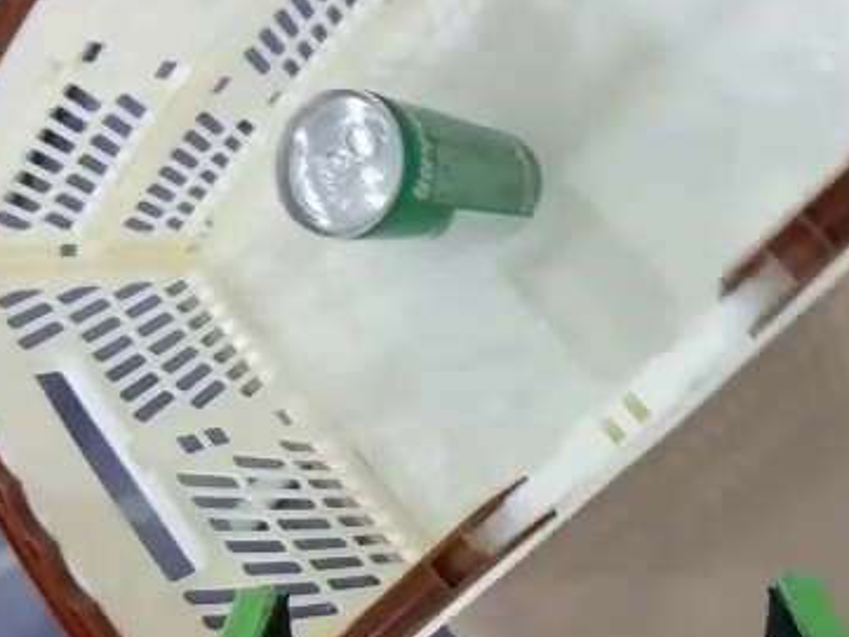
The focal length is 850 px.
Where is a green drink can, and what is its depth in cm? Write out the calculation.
Location: (375, 165)
Edges: (409, 106), (409, 236)
Size in the image = 236 - 106 = 130 px
Actual size ~ 4.5 cm
Depth = focal length * actual size / size in the image = 850 * 4.5 / 130 = 29.4 cm
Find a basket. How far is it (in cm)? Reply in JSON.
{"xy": [746, 5], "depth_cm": 34.6}
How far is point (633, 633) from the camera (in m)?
0.399
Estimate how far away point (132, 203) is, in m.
0.379
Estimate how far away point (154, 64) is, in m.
0.316
